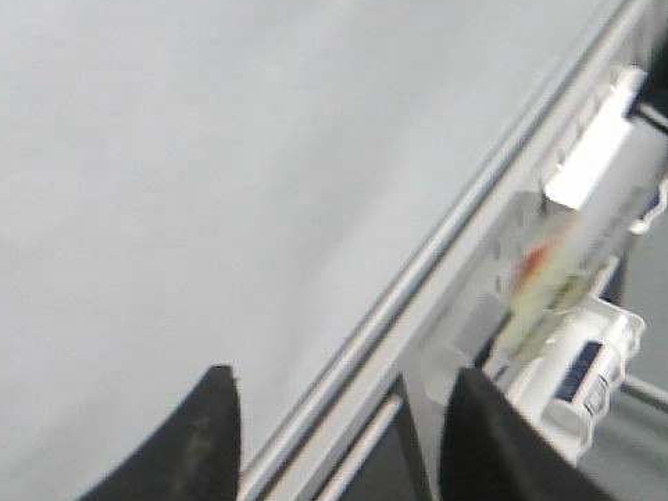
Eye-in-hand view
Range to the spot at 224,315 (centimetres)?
27.3 cm
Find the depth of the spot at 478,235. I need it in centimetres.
45.3 cm
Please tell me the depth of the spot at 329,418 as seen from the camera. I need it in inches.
15.7 in
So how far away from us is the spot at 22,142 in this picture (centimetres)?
18.0 cm
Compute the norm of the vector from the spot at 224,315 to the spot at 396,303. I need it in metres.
0.135 m
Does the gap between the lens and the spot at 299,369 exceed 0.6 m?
no
